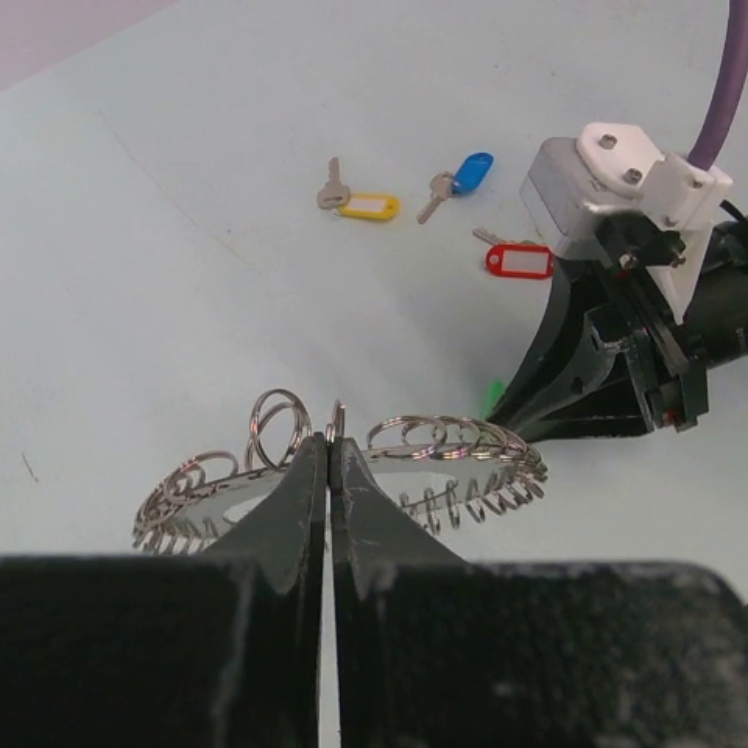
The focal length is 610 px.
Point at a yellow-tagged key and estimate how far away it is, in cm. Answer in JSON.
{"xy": [363, 206], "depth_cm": 45.6}
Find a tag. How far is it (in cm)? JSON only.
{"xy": [508, 261], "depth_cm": 41.8}
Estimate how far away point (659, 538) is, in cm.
33.5
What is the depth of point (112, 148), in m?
0.519
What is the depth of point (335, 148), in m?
0.494
